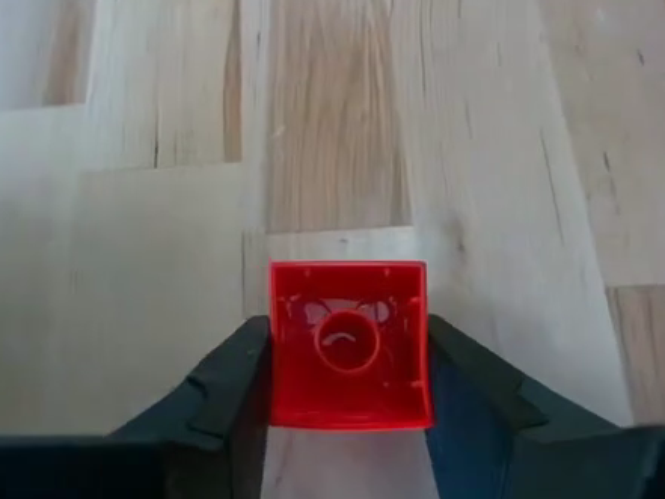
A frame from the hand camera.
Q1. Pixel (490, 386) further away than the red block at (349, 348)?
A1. No.

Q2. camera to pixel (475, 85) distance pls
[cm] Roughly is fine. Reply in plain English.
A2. Maybe 14 cm.

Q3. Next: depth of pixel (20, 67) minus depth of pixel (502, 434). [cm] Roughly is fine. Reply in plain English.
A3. Roughly 8 cm farther from the camera.

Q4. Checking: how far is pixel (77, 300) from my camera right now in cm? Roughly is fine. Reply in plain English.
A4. The depth is 12 cm.

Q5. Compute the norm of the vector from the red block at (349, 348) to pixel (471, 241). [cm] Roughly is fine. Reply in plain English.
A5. It's about 4 cm.

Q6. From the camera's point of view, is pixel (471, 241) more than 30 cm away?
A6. No.

